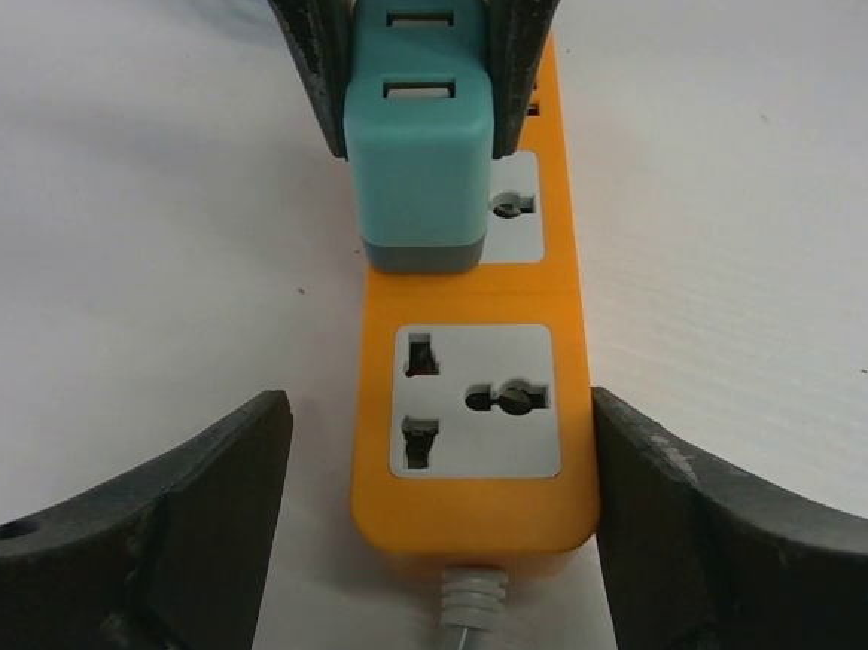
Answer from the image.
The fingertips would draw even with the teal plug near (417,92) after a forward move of 2.2 cm.
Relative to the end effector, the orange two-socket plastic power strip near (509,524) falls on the right.
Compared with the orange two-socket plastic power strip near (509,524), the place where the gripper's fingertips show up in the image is higher.
